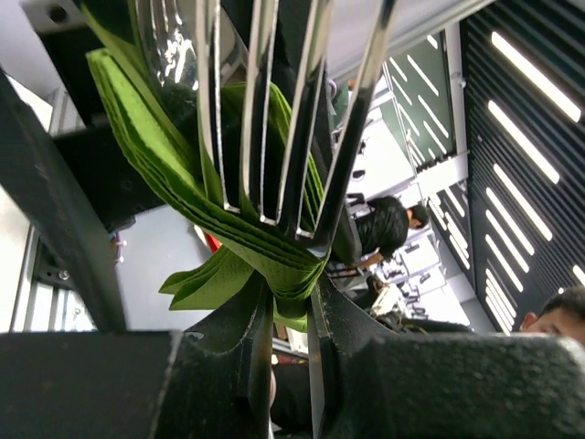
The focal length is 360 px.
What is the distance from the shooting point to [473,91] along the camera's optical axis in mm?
4173

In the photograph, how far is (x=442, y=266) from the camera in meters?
4.673

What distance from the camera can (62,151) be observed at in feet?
0.498

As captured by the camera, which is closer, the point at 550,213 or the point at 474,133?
the point at 550,213

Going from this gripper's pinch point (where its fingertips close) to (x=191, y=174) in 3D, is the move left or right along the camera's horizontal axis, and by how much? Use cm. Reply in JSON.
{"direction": "left", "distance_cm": 2.6}

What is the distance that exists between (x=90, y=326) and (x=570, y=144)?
3.862 metres

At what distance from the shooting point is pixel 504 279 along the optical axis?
4561mm

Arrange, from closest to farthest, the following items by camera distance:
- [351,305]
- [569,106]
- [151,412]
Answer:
1. [151,412]
2. [351,305]
3. [569,106]

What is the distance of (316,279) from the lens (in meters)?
0.111

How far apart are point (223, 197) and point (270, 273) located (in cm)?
2.7

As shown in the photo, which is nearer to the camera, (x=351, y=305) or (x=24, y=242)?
(x=351, y=305)

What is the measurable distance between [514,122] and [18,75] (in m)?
4.216

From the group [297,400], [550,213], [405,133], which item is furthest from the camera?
[405,133]

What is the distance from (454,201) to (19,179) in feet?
16.548

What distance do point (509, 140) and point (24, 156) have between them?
4.516 metres

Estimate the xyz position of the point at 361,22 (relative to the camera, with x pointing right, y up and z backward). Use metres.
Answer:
(0.144, 0.439, -0.770)

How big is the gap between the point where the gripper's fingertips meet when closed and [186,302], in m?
0.051

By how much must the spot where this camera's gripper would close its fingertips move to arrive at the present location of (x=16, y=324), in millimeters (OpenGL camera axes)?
(-330, -101, -274)

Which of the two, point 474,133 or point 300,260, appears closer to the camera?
point 300,260

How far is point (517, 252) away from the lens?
4.208m

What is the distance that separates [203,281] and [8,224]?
1.509 ft

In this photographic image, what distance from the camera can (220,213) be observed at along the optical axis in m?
0.096

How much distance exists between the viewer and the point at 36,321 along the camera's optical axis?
1.456 feet

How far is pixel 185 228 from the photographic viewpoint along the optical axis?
2.877 ft

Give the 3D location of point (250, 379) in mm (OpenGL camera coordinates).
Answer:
(-8, -27, -63)

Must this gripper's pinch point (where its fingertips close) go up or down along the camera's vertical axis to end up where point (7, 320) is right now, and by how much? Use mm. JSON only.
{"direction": "down", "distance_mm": 94}

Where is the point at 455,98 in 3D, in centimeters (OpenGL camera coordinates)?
(191.2, 151.2, -423.9)
